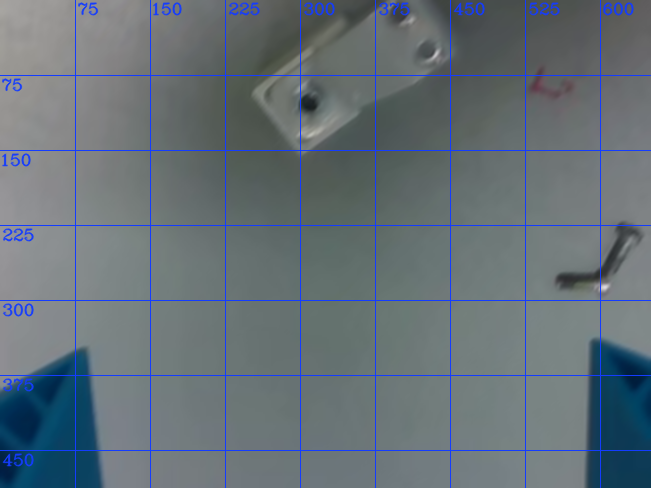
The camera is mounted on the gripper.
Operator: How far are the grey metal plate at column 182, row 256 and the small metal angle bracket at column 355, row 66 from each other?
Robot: Best guess: 7 cm.
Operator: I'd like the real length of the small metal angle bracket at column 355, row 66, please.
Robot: My estimate is 5 cm.
